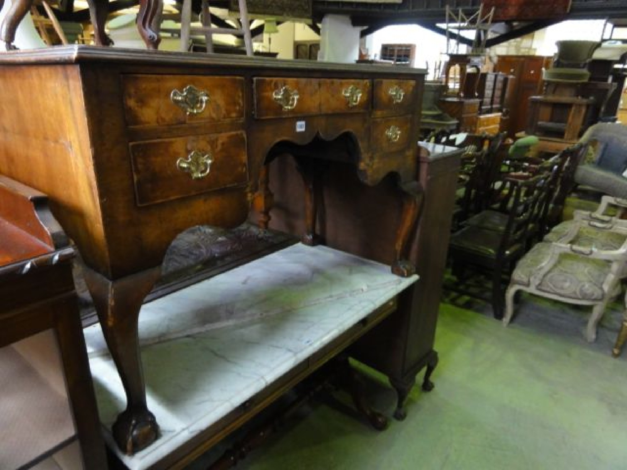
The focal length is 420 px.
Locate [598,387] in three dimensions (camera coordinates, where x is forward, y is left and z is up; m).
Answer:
(2.17, -1.46, -0.78)

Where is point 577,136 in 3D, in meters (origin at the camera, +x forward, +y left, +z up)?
(5.34, -3.35, 1.24)

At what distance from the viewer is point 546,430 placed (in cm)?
188

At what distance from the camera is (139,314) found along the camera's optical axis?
129 cm

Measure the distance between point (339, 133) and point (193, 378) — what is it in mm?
743

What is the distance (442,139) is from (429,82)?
3.22 metres

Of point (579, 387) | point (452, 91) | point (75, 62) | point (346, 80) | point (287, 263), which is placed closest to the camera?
point (75, 62)

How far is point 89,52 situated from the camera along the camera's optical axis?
2.06ft

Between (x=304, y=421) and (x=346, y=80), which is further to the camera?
(x=304, y=421)

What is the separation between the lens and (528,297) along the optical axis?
9.99ft

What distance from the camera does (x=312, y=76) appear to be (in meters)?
1.03

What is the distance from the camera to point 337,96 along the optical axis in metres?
1.11

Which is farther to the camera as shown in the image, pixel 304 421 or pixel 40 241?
pixel 304 421

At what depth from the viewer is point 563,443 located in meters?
1.82

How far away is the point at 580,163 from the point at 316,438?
159 inches

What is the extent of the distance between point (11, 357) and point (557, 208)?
4.14 metres

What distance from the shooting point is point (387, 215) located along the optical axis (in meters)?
1.68

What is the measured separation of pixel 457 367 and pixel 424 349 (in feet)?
1.47

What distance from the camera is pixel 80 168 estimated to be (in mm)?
709

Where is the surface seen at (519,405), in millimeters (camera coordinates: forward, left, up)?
(2027, -991, -822)

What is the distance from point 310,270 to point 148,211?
38.7 inches

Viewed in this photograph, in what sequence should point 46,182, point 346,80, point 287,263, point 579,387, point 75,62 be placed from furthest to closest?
point 579,387 → point 287,263 → point 346,80 → point 46,182 → point 75,62

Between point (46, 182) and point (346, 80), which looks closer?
point (46, 182)
